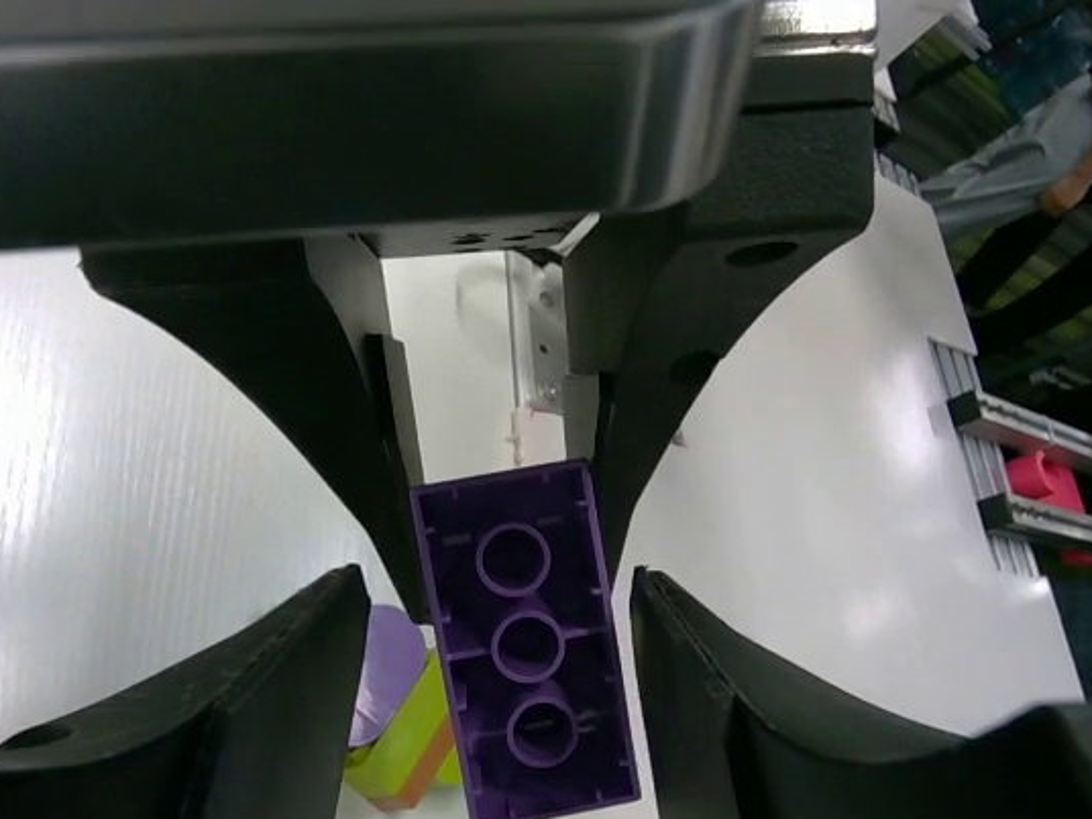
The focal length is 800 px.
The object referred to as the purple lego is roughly 6.4 cm long.
